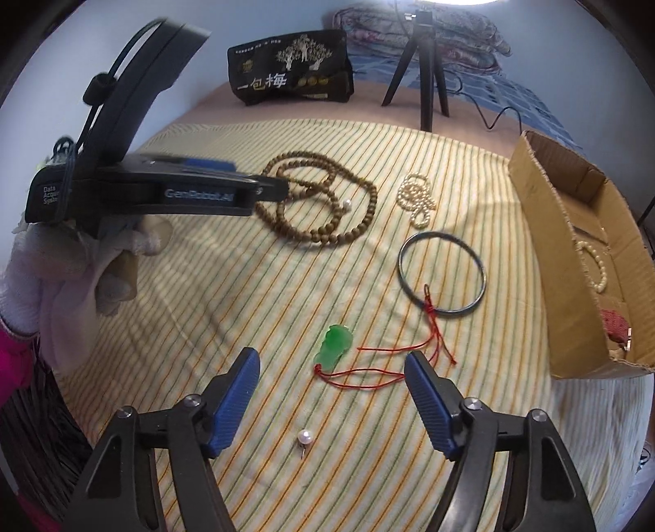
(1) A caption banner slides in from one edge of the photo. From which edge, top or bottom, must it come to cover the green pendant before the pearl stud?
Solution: Top.
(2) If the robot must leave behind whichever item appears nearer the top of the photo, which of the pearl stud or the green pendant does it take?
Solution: The pearl stud.
